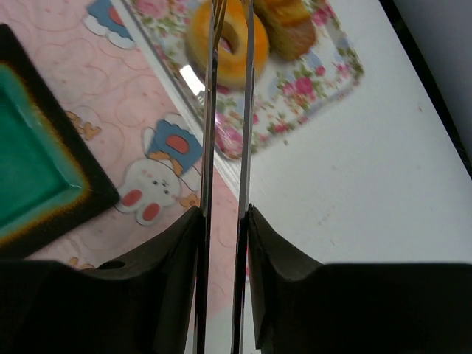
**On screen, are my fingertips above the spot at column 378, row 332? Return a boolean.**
True.

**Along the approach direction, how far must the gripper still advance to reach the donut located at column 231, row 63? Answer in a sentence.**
The axial distance from the jaws to the donut located at column 231, row 63 is 20.6 cm.

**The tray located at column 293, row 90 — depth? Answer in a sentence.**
From the lens, the tray located at column 293, row 90 is about 35.8 cm away.

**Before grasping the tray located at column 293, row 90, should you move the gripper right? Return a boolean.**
True

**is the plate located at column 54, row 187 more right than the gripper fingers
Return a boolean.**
False

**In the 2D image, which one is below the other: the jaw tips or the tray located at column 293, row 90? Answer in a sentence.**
The jaw tips appear below the tray located at column 293, row 90 in the 2D image.

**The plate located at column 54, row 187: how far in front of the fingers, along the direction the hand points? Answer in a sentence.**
The along-axis distance from the fingertips to the plate located at column 54, row 187 works out to 10.1 cm.

